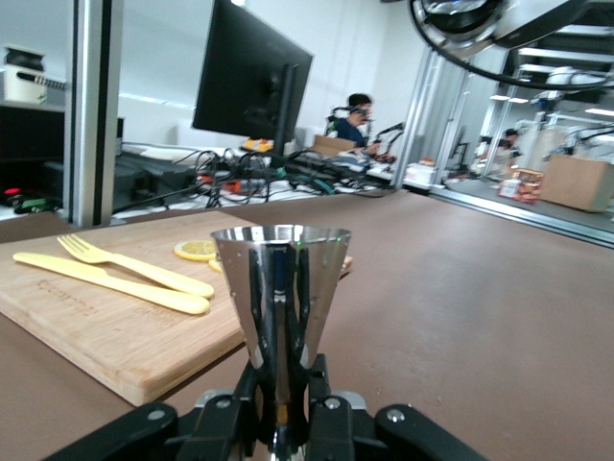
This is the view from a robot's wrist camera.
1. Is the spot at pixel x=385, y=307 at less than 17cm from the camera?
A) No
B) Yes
A) No
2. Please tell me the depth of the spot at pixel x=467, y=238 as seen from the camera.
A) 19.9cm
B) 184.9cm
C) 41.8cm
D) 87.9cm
D) 87.9cm
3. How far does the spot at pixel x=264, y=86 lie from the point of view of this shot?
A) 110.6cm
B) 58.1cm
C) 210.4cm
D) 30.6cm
A) 110.6cm
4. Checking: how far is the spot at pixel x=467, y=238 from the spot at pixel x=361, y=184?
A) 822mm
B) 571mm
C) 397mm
B) 571mm
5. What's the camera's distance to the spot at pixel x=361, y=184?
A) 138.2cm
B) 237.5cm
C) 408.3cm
A) 138.2cm
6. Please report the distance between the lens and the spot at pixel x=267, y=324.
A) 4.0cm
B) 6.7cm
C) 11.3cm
C) 11.3cm
